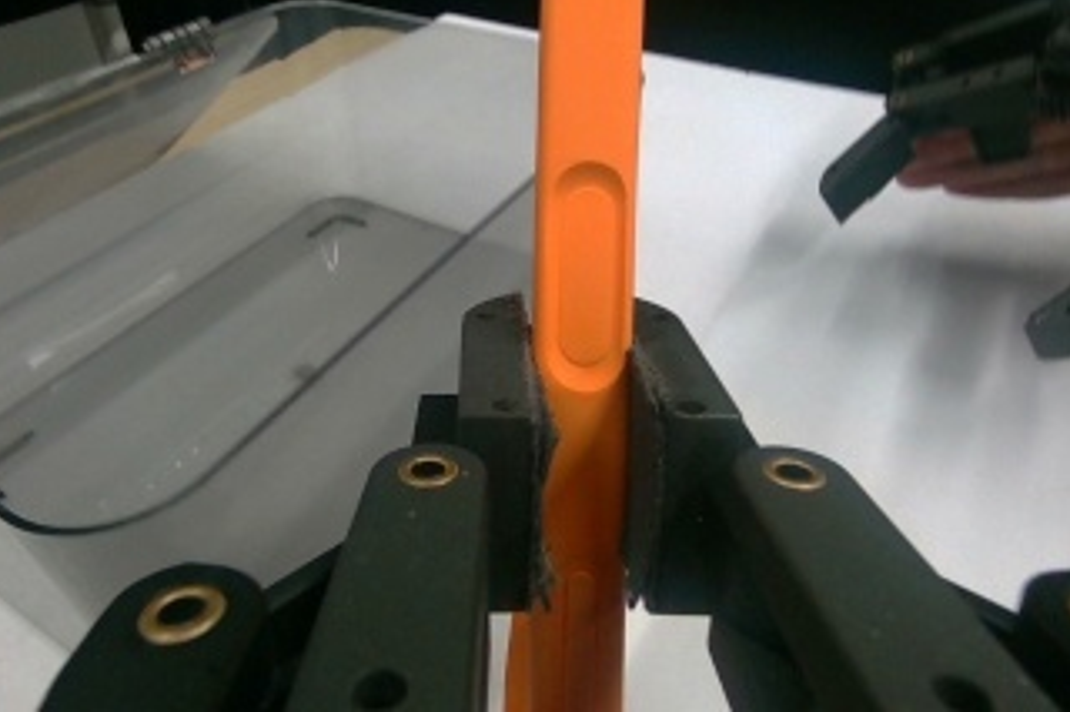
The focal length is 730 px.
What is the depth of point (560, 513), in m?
0.091
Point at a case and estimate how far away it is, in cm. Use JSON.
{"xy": [583, 162], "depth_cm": 8.9}
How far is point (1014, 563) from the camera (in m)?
0.220
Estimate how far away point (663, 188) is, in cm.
38.7
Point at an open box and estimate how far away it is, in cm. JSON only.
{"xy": [128, 295], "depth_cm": 31.5}
